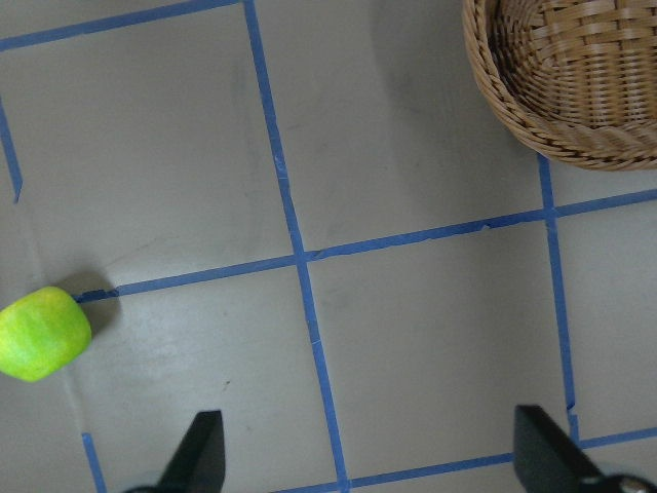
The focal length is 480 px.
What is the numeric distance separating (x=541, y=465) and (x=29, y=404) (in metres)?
0.509

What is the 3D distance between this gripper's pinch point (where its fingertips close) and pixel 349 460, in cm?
36.0

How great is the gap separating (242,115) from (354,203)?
0.422 feet

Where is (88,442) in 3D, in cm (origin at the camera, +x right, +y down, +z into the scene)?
(-24.4, 19.7, 48.0)

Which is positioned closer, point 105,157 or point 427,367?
point 105,157

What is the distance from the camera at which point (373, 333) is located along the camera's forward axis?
1.517ft

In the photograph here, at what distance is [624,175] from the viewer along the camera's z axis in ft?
1.440

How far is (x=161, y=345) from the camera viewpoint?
1.523 ft

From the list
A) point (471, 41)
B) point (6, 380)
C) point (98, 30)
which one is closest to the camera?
point (471, 41)

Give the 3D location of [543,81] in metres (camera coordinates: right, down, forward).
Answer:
(0.185, -0.143, 0.414)

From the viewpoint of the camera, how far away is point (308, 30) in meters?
0.418

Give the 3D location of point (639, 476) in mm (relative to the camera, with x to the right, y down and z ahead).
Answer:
(318, 237, 488)

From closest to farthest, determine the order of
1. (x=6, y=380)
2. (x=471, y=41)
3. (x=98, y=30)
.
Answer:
(x=471, y=41) → (x=98, y=30) → (x=6, y=380)

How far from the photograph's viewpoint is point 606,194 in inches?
17.39

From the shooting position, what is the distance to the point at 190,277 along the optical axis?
45.3cm

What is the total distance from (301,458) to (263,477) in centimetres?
4.4

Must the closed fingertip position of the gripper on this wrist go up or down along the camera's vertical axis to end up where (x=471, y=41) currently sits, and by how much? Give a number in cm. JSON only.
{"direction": "up", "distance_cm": 21.1}

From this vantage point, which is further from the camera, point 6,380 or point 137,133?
point 6,380

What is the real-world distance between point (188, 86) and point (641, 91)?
39.7 cm

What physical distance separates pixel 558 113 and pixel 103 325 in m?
0.464

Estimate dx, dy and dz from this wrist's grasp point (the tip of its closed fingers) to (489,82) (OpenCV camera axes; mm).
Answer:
(107, -181, 198)

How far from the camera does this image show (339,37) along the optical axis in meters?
0.419

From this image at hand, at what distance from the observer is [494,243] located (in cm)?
44.9

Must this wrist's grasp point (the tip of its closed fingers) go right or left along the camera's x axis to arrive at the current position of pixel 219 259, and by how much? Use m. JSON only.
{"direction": "left", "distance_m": 0.117}

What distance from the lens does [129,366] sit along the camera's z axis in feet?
1.535

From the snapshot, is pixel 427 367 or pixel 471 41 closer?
pixel 471 41

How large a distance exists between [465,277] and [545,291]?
7.8 centimetres
